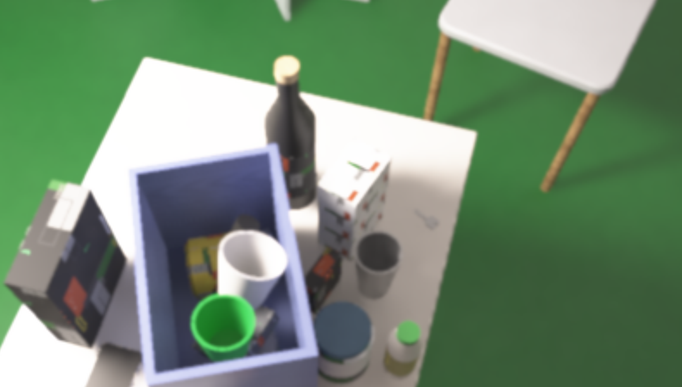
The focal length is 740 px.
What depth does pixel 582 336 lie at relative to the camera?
1.939m

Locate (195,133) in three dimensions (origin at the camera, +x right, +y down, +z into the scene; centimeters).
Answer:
(-24.7, -10.0, 127.1)

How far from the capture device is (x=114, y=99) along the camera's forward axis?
2302 millimetres

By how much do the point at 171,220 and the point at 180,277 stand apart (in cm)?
10.0

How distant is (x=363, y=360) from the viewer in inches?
38.83

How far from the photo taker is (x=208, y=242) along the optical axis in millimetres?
1064

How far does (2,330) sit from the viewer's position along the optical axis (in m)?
1.899

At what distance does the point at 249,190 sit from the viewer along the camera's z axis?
106.0 cm

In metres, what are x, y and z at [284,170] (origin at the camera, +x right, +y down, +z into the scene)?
(-0.084, -0.033, 1.097)

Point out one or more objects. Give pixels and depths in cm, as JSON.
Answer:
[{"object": "cup", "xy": [377, 258], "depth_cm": 110.9}, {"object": "box", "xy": [322, 279], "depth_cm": 104.4}]

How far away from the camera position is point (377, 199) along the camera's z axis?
1100 millimetres

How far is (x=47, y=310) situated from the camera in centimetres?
94.5
